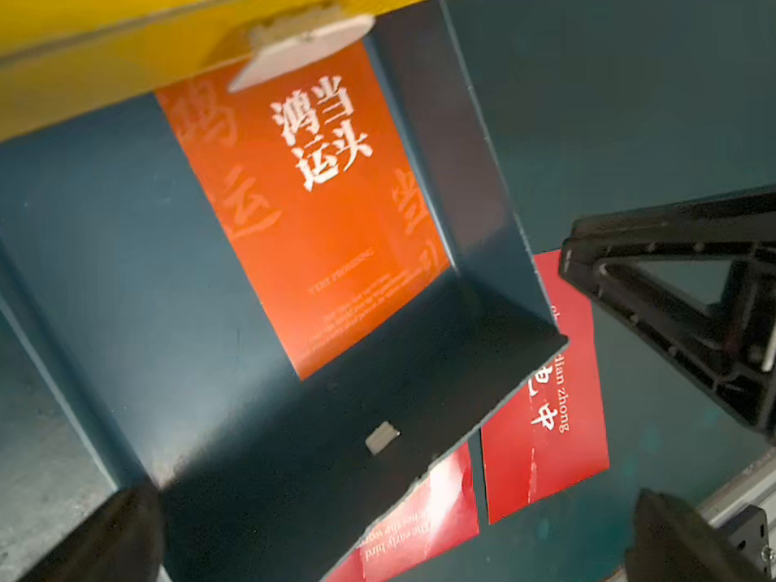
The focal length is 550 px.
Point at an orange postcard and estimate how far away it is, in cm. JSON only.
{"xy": [318, 217], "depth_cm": 25.8}
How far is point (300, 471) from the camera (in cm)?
25.0
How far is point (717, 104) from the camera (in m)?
0.444
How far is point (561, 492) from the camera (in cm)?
34.3
